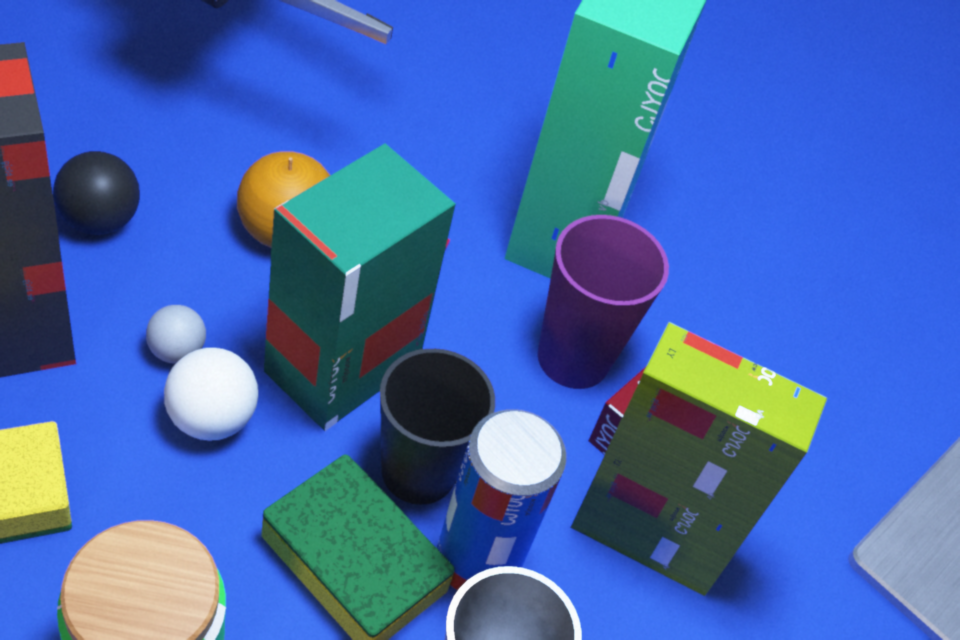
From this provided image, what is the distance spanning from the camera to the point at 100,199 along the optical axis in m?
0.850

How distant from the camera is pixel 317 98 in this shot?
1005mm

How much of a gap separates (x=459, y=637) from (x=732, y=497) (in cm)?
16.9

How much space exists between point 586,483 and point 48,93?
493 mm

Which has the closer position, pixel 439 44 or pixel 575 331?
pixel 575 331

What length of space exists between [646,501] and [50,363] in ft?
1.251

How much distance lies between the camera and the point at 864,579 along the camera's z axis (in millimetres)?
827

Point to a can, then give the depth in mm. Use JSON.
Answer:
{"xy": [501, 493], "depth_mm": 674}

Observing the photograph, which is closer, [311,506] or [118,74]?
[311,506]

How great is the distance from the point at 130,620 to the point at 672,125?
0.615 m

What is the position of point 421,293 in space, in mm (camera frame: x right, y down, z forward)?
(-36, -16, 794)

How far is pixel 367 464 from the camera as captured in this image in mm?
818

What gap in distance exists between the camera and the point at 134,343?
0.843 meters

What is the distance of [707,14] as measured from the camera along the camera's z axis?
115.0cm

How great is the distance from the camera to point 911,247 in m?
1.017

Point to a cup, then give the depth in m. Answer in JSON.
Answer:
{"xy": [590, 320], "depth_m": 0.807}

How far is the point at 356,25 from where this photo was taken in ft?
2.736

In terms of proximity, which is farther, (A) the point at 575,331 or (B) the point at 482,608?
(A) the point at 575,331

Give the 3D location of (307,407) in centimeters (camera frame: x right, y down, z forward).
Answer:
(-11.0, 5.6, 82.6)
